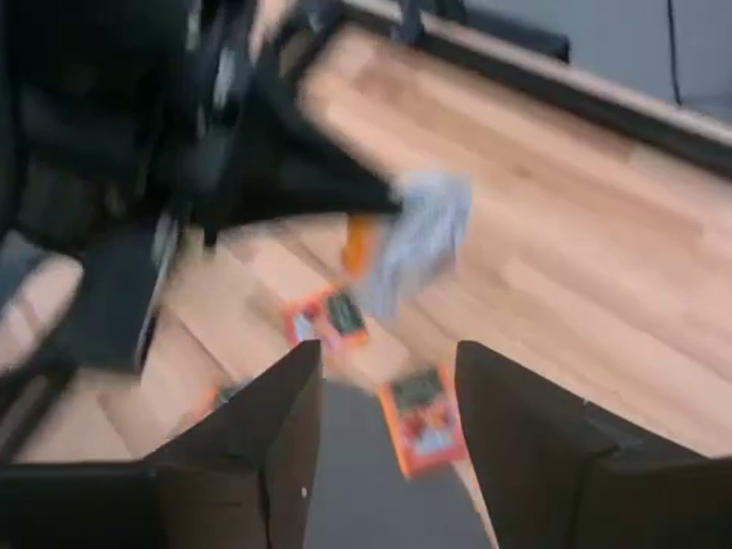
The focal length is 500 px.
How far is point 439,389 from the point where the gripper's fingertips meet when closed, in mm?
315

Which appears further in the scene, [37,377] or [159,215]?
[37,377]

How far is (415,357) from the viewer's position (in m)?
0.429

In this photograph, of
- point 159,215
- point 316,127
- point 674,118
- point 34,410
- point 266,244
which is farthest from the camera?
point 34,410

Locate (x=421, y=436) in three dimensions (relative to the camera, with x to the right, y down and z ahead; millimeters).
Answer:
(45, 131, 400)

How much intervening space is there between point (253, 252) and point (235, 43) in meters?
0.355

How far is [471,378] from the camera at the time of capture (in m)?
0.096

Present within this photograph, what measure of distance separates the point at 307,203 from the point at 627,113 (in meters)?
0.347

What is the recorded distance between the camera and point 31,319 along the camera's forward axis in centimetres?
62.7

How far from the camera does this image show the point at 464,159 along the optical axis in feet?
1.547

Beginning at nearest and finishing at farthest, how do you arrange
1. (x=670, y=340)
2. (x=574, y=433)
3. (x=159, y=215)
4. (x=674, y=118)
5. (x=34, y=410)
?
(x=574, y=433) < (x=159, y=215) < (x=670, y=340) < (x=674, y=118) < (x=34, y=410)

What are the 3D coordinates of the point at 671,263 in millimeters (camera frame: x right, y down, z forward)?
(231, -9, 380)

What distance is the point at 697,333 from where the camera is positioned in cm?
36.0

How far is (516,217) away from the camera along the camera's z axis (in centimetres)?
43.5

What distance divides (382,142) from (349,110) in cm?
6.2

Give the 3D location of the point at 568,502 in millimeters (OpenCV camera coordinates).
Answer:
(26, 30, 65)

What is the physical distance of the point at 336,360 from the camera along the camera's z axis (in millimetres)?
455

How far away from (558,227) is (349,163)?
28.3 centimetres

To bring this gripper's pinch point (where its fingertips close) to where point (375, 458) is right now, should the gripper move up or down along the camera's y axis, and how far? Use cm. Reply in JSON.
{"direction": "down", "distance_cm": 13.5}

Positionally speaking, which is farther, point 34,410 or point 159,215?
point 34,410

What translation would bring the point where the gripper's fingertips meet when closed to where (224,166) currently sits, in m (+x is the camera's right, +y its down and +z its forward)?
(-0.051, -0.053, 0.045)

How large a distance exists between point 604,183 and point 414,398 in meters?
0.239

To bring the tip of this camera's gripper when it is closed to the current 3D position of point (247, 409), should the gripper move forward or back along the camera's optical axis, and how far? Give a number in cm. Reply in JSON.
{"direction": "back", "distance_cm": 4.0}

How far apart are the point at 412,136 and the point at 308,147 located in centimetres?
33.5

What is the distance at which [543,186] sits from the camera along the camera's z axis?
43.5 cm

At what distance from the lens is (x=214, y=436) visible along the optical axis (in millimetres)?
62

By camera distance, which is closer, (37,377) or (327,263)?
(327,263)
